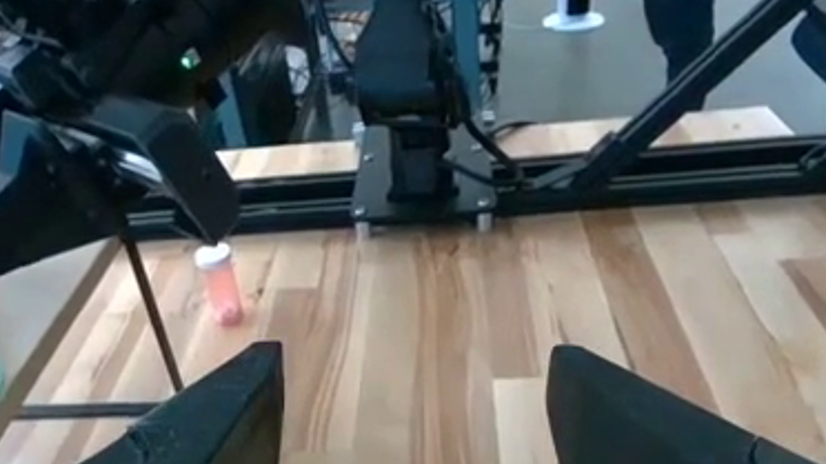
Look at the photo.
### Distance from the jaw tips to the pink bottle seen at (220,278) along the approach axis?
about 40 cm

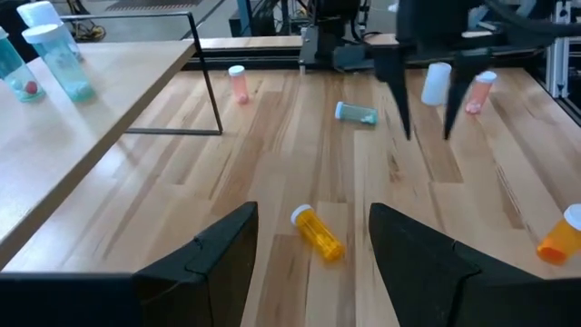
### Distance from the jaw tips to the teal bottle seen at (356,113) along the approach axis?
about 35 cm

